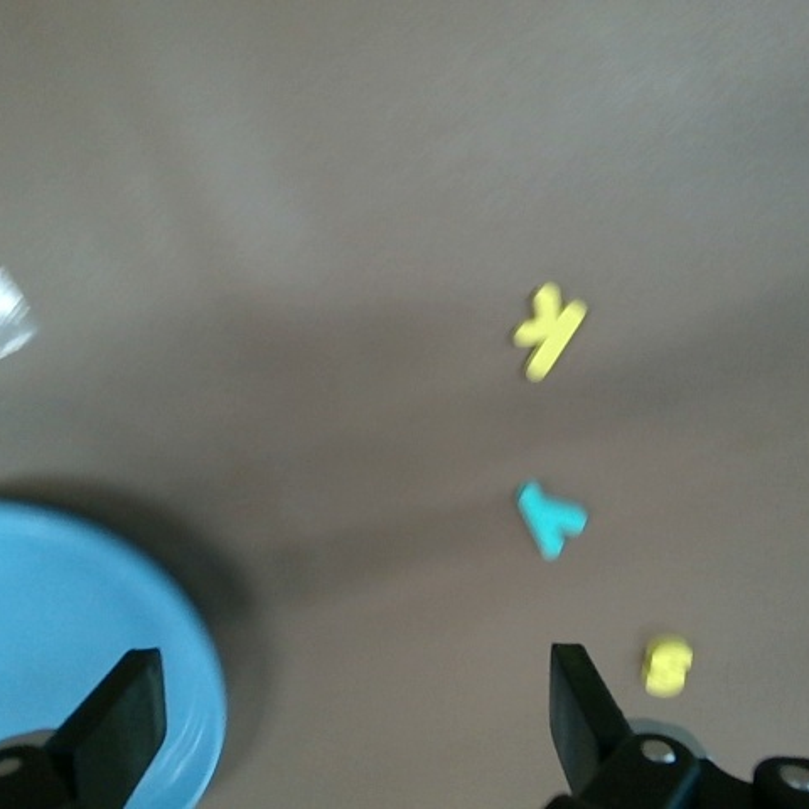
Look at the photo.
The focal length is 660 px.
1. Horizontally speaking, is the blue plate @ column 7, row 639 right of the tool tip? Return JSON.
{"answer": false}
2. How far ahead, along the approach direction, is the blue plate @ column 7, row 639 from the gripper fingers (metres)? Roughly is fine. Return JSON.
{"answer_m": 0.14}
